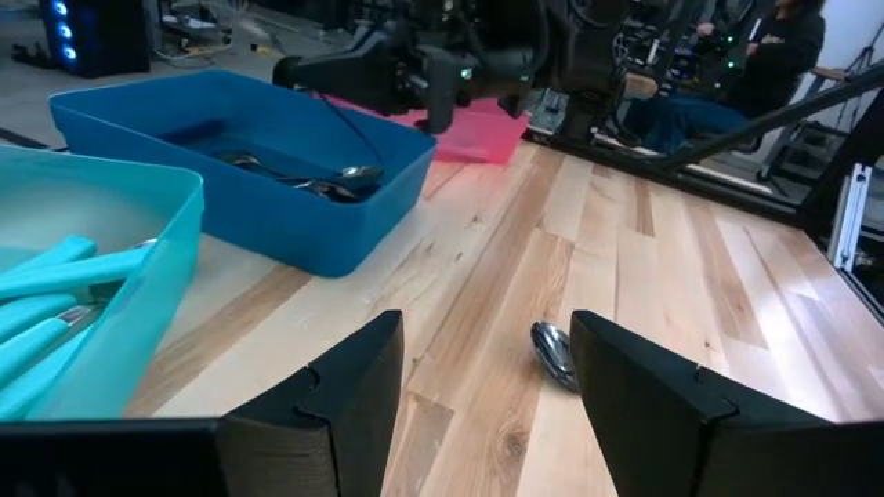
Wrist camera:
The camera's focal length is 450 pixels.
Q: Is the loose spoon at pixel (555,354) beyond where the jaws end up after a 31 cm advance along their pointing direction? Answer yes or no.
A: No.
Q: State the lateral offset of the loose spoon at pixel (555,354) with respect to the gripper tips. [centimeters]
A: I need to move sideways to line up with the loose spoon at pixel (555,354), and the move is 6 cm to the right.
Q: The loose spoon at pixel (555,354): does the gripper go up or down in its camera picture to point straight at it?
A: To aim directly at the loose spoon at pixel (555,354), the end effector must shift, in its own camera frame, down.
